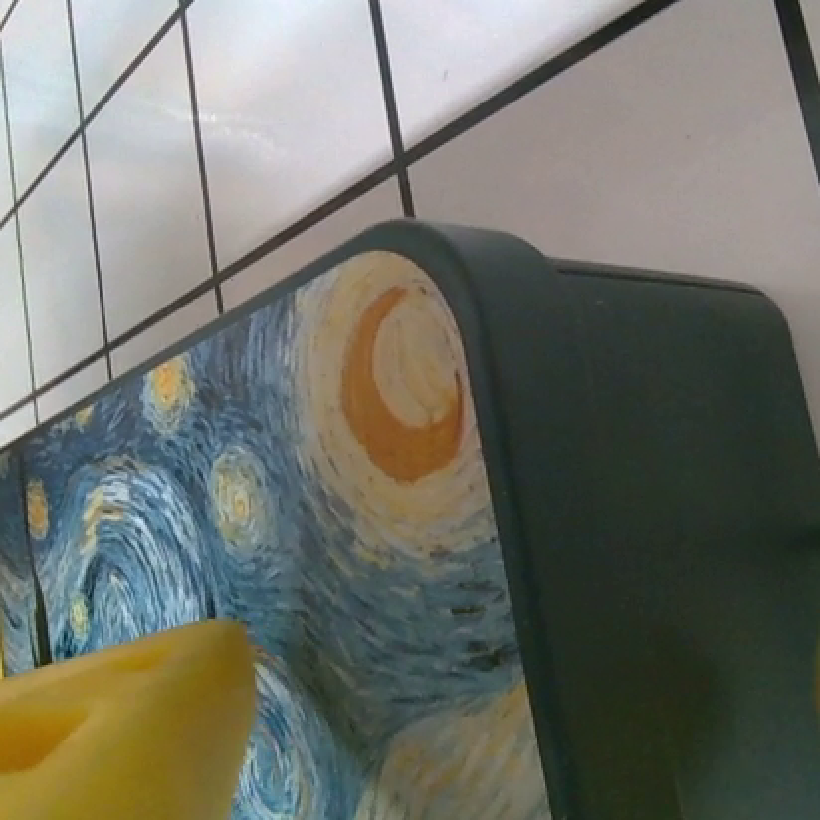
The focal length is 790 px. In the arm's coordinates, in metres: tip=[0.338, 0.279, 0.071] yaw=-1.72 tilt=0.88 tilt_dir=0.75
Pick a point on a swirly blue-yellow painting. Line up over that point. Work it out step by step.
Swirly blue-yellow painting: pixel (285, 482)
Spot straight below the gripper: (534, 656)
Offset right in the image ≈ -0.022 m
Offset up in the image ≈ 0.021 m
Image right, in the arm's axes = (cos(yaw), sin(yaw)) = (cos(-1.72), sin(-1.72)) = (-0.149, -0.989)
Image up, in the arm's axes = (-sin(yaw), cos(yaw)) = (0.989, -0.149)
Move = offset right × image right + offset up × image up = -0.022 × (-0.149, -0.989) + 0.021 × (0.989, -0.149) = (0.024, 0.019) m
New position = tip + move = (0.338, 0.279) + (0.024, 0.019) = (0.362, 0.298) m
Distance to move = √(0.024² + 0.019²) = 0.031 m
Lined up to begin with (within 0.02 m)? 0.031 ≥ 0.02, so no
